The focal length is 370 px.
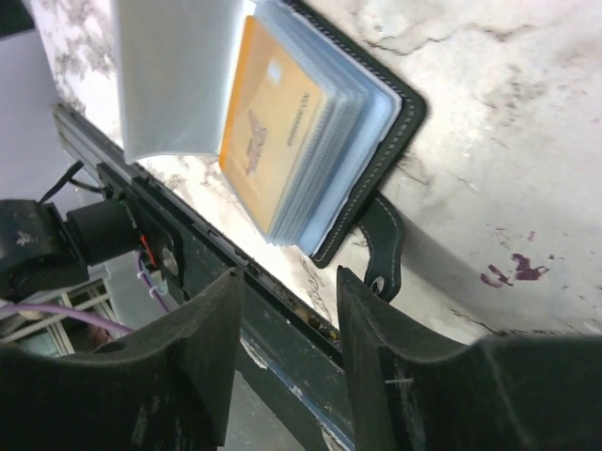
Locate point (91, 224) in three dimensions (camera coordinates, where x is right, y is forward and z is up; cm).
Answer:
(-21.2, 36.5, 0.4)

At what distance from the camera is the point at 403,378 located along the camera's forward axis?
0.060 metres

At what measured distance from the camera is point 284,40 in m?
0.137

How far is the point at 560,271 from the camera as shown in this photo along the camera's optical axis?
0.366ft

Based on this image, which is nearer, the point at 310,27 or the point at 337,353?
the point at 310,27

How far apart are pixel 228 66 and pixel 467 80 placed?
12.8 cm

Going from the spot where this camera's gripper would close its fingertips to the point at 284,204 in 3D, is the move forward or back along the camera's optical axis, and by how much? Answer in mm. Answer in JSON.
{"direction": "forward", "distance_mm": 20}

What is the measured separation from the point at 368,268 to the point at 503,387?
0.399 feet

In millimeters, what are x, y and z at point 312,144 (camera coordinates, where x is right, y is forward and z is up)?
(3, 142, 32)

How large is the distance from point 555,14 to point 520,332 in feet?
0.322

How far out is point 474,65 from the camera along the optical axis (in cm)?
10.8

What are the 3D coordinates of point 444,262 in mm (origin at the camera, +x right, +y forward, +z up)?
(54, 141, -13)

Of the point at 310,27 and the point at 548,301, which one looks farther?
the point at 310,27

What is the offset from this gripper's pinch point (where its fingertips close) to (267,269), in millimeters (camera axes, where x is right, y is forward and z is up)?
(-18, 98, -8)

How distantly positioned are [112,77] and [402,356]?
0.363 metres

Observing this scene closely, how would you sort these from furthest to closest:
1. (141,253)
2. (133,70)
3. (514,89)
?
(141,253) > (133,70) > (514,89)

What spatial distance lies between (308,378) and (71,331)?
275.9 centimetres

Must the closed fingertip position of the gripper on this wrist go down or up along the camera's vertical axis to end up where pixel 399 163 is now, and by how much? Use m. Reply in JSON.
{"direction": "up", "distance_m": 0.044}

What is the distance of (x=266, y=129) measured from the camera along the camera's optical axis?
0.527ft

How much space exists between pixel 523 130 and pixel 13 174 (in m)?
0.685

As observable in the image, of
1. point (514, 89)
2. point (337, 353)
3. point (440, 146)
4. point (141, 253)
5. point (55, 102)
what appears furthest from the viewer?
point (55, 102)

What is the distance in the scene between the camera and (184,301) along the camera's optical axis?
0.378 meters

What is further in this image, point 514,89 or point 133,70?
point 133,70

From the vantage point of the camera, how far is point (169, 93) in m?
0.194

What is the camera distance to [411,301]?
0.161 metres

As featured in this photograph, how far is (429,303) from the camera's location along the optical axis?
15.4 cm

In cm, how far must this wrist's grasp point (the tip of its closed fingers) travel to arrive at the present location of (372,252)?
3.7
